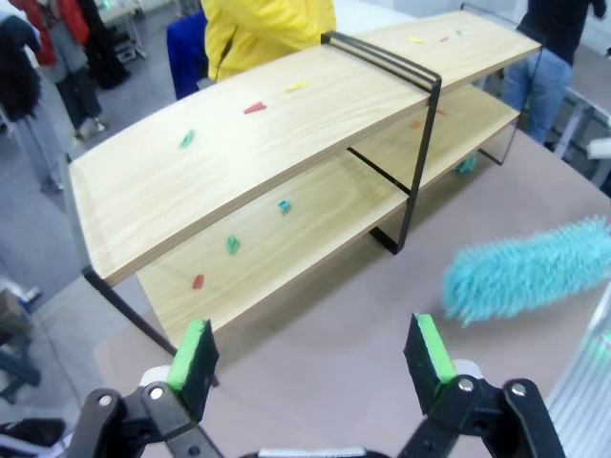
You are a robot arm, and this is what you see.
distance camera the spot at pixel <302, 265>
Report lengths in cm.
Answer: Around 45.6 centimetres.
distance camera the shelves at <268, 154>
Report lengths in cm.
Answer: Around 31.8 centimetres.
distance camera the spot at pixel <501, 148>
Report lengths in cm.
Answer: Around 80.4 centimetres.
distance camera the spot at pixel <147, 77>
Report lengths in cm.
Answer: Around 310.1 centimetres.
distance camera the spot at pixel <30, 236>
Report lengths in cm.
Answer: Around 190.0 centimetres.
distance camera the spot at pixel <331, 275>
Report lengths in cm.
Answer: Around 62.6 centimetres.
